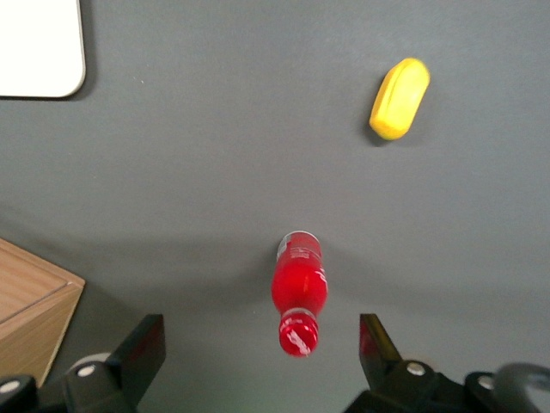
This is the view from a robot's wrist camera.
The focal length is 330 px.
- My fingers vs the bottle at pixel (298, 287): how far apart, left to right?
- 2.5 centimeters right to line up with the bottle at pixel (298, 287).
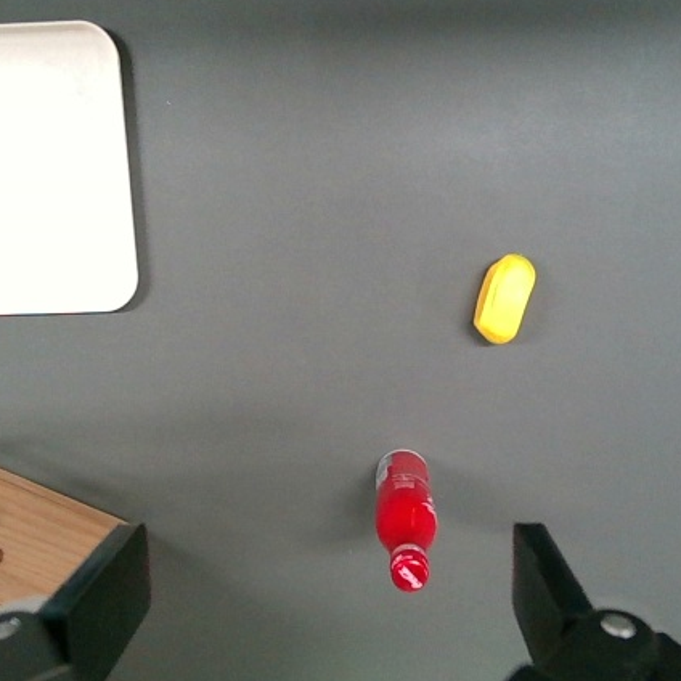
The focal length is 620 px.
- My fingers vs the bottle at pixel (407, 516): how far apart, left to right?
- 4.3 centimeters right to line up with the bottle at pixel (407, 516).
